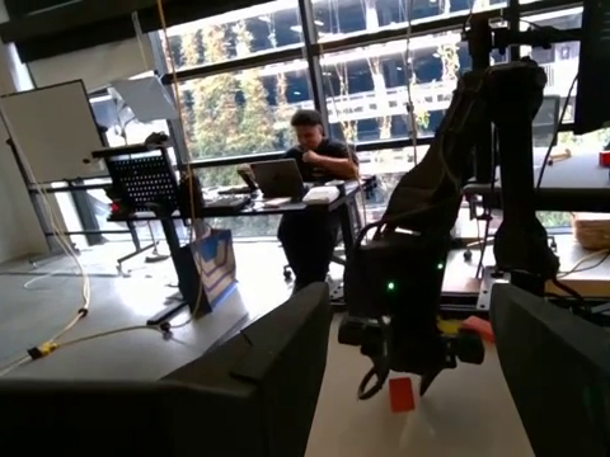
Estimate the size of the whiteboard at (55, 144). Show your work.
Real size ≈ 80.9 cm
Edges: (41, 87), (64, 179)
Apparent size = sqrt((64 - 41)^2 + (179 - 87)^2) = 95 px
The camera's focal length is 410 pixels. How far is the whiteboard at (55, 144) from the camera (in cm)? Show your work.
Depth = focal length * real size / apparent size = 410 * 80.9 / 95 = 349.1 cm
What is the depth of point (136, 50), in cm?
366.1
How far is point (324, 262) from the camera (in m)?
2.48
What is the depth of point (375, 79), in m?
3.23
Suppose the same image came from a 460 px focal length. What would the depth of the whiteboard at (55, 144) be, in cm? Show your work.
Depth = focal length * real size / apparent size = 460 * 80.9 / 95 = 391.7 cm
